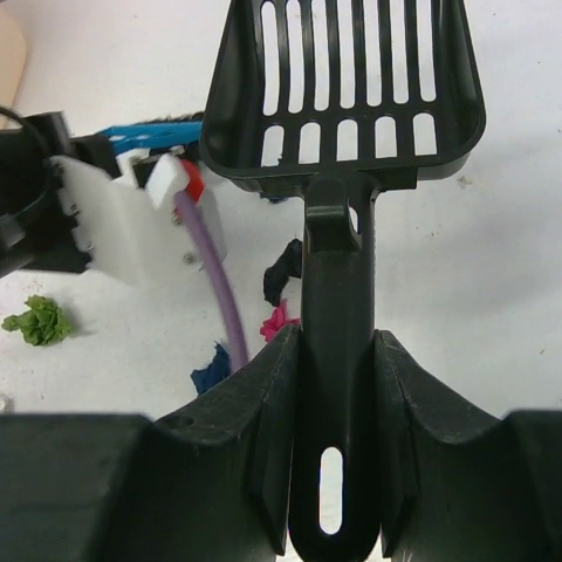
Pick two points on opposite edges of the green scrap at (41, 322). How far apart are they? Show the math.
Actual size: about 4.1 cm
Endpoints: (23, 339), (59, 307)
Size in the image = sqrt((59 - 23)^2 + (339 - 307)^2) = 48 px
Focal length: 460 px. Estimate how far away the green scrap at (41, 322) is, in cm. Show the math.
Depth = focal length * actual size / size in the image = 460 * 4.1 / 48 = 39.3 cm
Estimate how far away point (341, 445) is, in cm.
11.6
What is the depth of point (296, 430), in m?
0.119
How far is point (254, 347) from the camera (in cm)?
37.3
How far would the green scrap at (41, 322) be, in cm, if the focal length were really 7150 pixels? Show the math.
Depth = focal length * actual size / size in the image = 7150 * 4.1 / 48 = 610.7 cm
